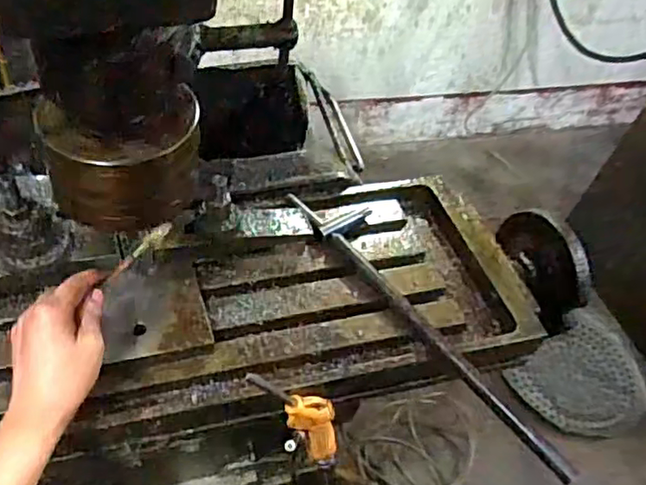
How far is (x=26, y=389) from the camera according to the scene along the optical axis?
15.35 inches

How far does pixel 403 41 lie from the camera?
1.924m

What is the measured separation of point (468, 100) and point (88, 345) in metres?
2.006

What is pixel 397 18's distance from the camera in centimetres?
185.6

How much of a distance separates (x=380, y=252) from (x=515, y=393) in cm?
111.5

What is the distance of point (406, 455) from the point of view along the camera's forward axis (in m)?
1.434

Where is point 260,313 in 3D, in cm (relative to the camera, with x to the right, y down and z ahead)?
(-6.2, 7.0, 58.5)

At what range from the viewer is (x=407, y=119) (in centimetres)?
218.9

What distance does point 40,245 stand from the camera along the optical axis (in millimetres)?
512

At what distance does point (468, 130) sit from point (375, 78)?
19.70 inches

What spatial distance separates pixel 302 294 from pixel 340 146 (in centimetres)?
24.1

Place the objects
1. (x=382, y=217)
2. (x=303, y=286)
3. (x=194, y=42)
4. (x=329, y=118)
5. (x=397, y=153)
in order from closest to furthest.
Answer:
1. (x=194, y=42)
2. (x=303, y=286)
3. (x=382, y=217)
4. (x=329, y=118)
5. (x=397, y=153)

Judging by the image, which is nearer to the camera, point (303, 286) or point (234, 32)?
point (234, 32)

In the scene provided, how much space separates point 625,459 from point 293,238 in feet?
4.411

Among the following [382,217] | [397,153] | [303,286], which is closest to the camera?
[303,286]

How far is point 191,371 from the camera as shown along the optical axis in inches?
21.23

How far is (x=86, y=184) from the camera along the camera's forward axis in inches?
17.58

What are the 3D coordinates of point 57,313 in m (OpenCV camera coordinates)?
(-0.190, 0.051, 0.408)

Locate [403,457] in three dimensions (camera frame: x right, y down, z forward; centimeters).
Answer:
(18.6, 50.9, 143.3)

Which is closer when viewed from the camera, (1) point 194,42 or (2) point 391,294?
(1) point 194,42

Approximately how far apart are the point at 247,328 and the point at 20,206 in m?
0.235

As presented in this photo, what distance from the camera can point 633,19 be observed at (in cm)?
205.1

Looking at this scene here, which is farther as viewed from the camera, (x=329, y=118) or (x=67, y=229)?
(x=329, y=118)
